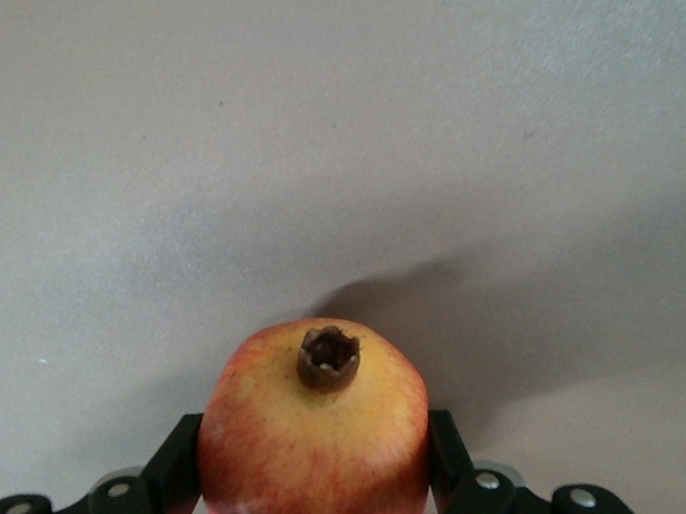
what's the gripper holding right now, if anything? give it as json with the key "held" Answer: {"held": "pomegranate"}
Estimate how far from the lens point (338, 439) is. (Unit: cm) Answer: 12.7 centimetres
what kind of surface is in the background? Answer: a plain, greyish surface
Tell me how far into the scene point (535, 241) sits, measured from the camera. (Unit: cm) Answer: 16.5 centimetres
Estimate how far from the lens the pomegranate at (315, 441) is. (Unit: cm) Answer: 12.6 centimetres
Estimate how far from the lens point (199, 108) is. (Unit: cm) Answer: 18.0 centimetres
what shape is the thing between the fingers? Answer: it's roundish, with a small crown-like stub sticking out near the top.
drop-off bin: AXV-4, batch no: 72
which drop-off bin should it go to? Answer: bin AXV-4
